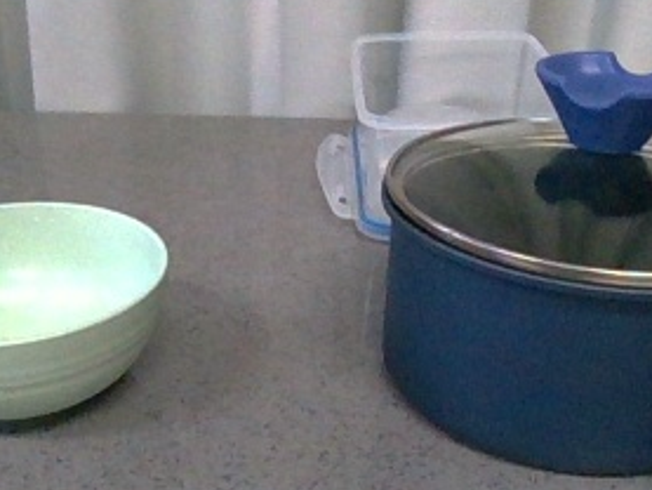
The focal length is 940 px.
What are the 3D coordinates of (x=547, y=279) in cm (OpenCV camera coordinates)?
(7.4, 1.2, 32.2)

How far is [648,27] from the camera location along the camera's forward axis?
29.68 inches

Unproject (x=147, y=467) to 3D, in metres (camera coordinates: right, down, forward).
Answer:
(-0.070, 0.086, 0.354)

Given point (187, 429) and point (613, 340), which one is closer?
point (613, 340)

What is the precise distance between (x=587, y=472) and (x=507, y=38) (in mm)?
447

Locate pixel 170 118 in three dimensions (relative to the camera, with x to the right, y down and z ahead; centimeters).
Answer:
(-12.5, -9.9, 76.1)

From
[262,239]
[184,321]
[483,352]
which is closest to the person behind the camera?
[483,352]

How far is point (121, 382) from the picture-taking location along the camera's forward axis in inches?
16.04

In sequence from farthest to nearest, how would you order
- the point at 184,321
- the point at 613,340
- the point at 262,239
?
the point at 262,239
the point at 184,321
the point at 613,340

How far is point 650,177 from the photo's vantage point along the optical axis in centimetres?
38.5

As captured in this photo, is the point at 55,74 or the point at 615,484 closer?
the point at 615,484

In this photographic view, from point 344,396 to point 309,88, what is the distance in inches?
16.27

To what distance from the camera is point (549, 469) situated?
362mm

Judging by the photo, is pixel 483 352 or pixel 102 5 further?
pixel 102 5

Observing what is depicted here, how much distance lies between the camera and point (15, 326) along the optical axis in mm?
435

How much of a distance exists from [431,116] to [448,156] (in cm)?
34.7

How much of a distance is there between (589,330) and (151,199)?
358 mm

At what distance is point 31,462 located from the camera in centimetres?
35.4

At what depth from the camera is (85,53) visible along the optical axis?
0.771 metres

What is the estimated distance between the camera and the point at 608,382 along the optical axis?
337 millimetres

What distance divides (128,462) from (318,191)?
0.997 feet

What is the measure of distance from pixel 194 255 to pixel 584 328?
0.873 feet

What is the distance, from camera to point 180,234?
564 mm
